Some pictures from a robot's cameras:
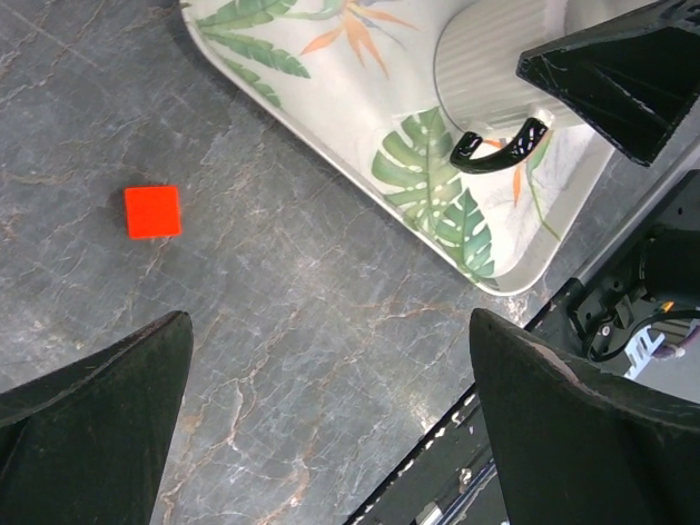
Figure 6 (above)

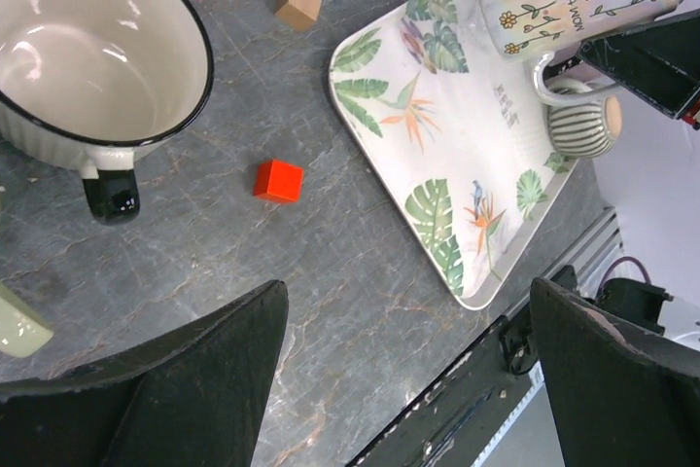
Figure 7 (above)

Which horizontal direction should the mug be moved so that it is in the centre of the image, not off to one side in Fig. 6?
left
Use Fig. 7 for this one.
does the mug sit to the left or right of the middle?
left
